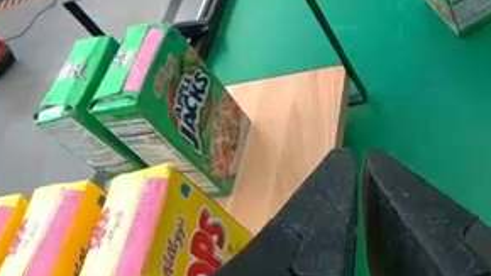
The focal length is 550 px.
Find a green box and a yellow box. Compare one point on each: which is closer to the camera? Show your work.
Green box: pixel (170, 110), depth ~ 37.1 cm
Yellow box: pixel (49, 248), depth ~ 28.1 cm
Comparison: 28.1 < 37.1
Closer: yellow box
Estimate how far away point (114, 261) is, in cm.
25.1
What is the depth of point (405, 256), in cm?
7.3
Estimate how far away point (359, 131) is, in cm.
46.3
